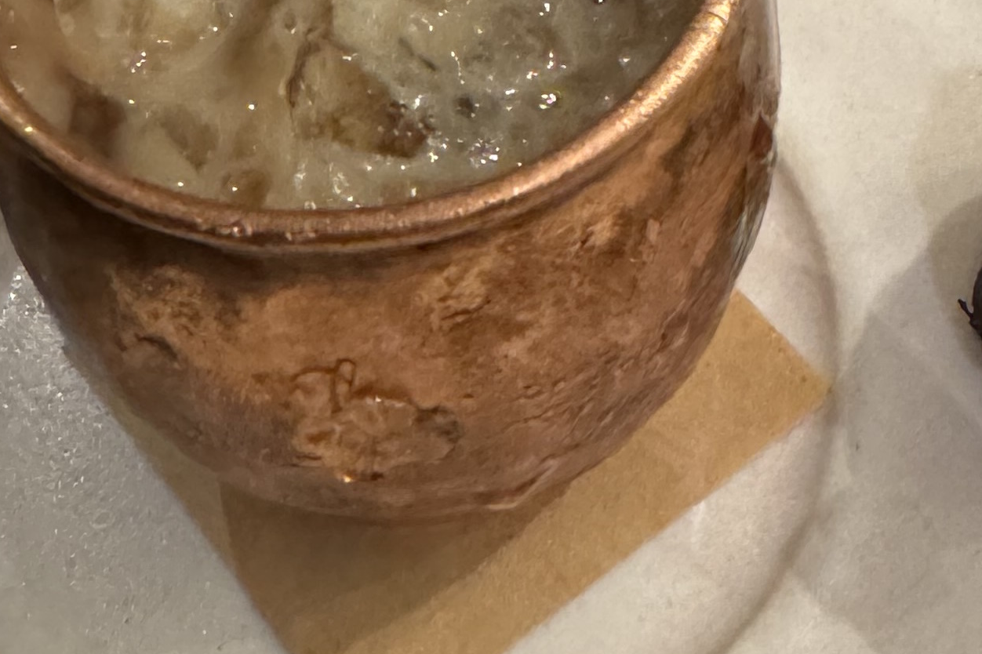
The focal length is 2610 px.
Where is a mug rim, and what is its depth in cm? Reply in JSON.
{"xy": [379, 219], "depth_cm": 17.3}
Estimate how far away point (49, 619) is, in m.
0.22
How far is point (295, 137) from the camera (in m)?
0.19
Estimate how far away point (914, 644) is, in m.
0.22
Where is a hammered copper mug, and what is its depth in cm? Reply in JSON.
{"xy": [408, 282], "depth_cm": 17.8}
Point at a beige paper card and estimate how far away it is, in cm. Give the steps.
Pixel: (489, 568)
Edges: (278, 635), (826, 390)
Size in pixels = sqrt((826 - 278)**2 + (635 - 390)**2) = 600 px
Real size ~ 5.1 cm
Distance from the camera = focal length * real size / size in pixels = 2610 * 5.1 / 600 = 22.2 cm
